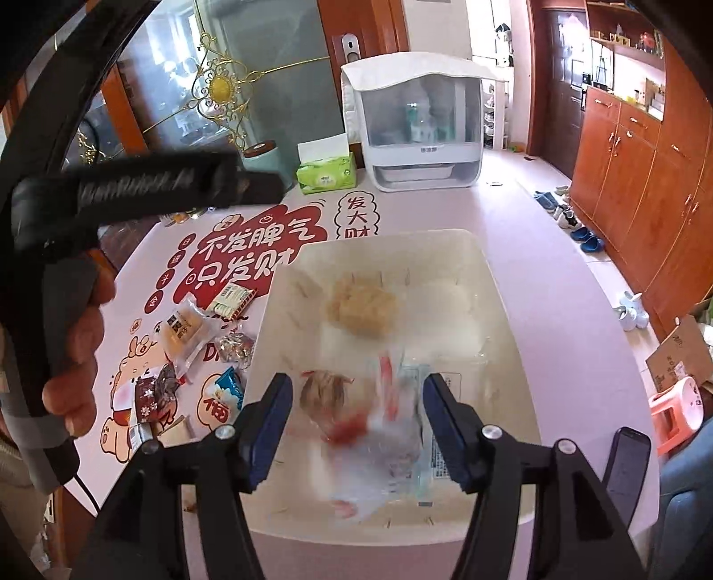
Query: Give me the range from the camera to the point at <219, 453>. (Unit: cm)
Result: 6.5
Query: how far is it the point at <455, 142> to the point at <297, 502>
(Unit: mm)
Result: 620
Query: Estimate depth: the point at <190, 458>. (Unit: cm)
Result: 6.3
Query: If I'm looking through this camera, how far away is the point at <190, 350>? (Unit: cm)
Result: 33.4
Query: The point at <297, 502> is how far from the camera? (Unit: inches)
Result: 8.7
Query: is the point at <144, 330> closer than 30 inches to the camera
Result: Yes
